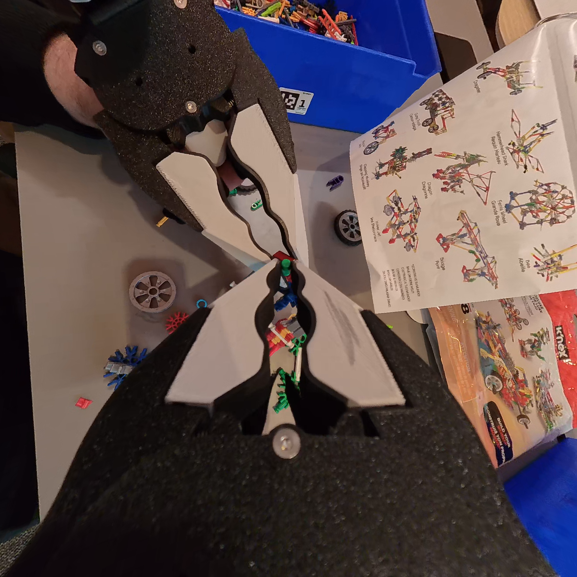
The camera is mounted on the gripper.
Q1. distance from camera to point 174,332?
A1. 8.4 cm

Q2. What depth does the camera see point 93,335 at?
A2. 20.7 cm

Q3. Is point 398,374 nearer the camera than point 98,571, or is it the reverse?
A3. point 98,571

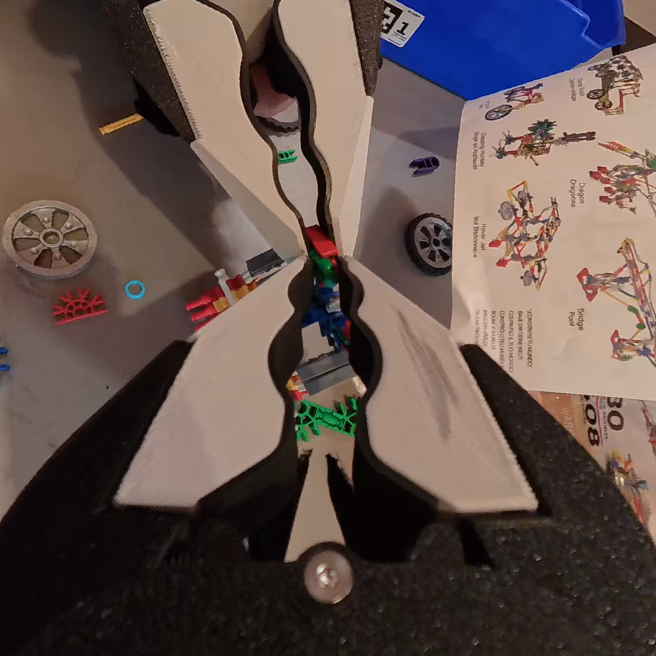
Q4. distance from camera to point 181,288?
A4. 22.9 cm

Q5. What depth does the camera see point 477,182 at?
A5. 20.7 cm

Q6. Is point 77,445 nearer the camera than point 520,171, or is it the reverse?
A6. point 77,445

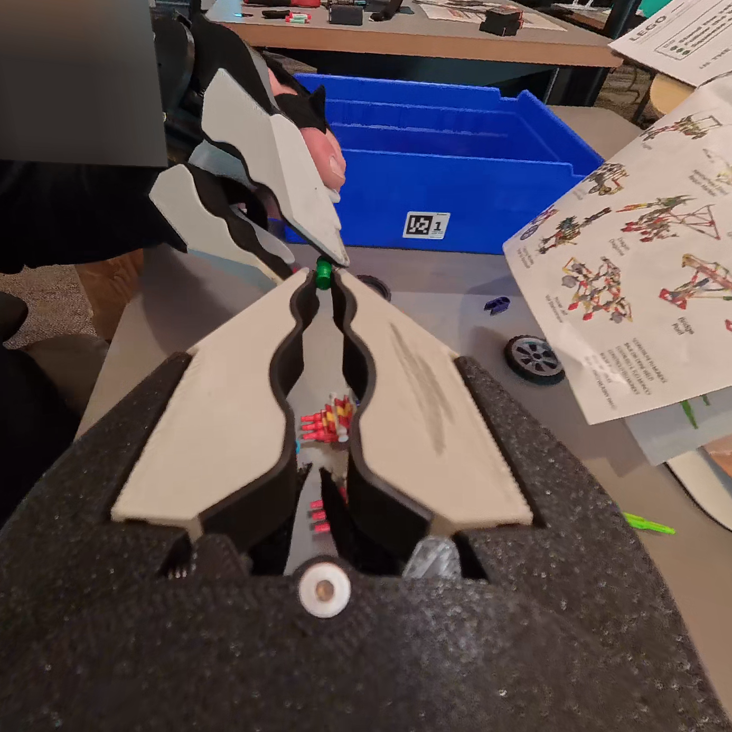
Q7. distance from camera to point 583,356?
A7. 22.4 cm

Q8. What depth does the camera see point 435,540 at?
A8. 6.5 cm

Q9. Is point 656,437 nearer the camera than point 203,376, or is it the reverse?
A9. point 203,376

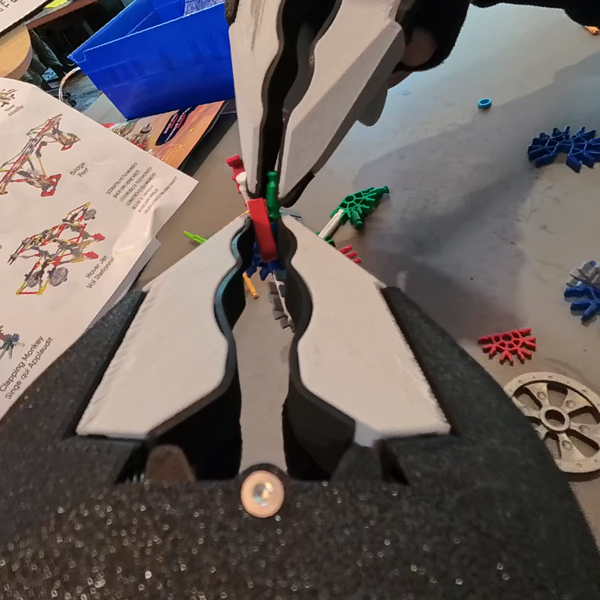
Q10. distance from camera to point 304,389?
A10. 7.3 cm

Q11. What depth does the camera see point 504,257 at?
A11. 21.4 cm

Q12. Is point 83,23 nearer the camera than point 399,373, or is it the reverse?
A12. point 399,373

